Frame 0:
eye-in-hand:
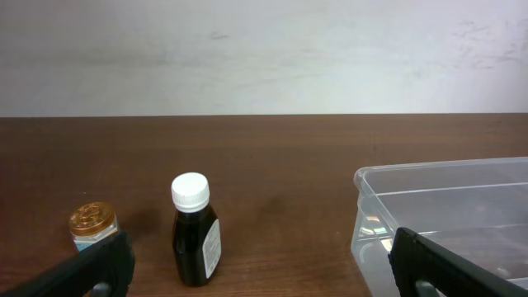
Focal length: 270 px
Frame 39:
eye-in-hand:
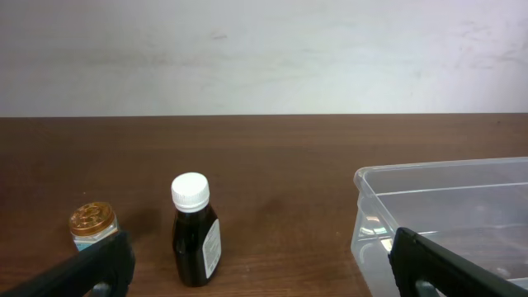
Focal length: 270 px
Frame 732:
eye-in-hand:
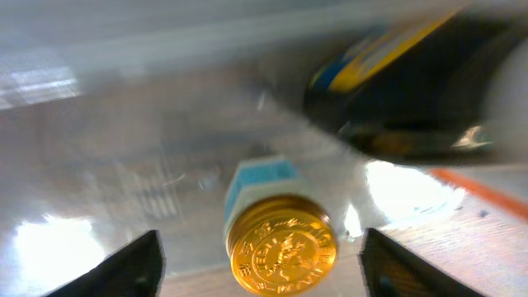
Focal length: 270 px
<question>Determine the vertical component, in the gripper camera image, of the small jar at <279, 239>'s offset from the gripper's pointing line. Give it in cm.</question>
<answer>up: 0.4 cm</answer>
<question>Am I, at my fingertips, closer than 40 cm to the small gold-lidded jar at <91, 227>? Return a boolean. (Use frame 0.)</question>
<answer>true</answer>
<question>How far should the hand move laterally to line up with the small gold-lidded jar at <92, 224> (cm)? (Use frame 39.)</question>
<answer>left: 16.5 cm</answer>
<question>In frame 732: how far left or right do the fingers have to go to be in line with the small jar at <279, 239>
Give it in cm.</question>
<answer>right: 0.6 cm</answer>
